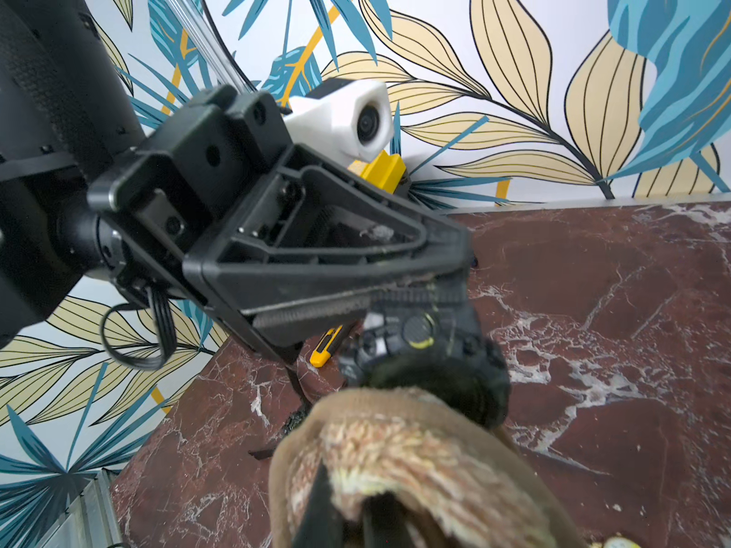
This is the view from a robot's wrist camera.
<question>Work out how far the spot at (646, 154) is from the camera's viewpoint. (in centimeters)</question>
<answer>About 42.8 centimeters.</answer>
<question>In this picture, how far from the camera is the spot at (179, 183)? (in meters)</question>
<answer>It's roughly 0.099 meters from the lens.</answer>
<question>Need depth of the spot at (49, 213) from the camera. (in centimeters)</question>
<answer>13.3 centimeters.</answer>
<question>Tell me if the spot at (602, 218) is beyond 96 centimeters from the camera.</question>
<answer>no</answer>
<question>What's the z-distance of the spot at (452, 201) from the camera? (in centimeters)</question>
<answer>The camera is 64.1 centimeters from the spot at (452, 201).</answer>
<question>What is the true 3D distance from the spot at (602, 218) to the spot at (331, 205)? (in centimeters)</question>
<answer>I'd say 47.2 centimeters.</answer>
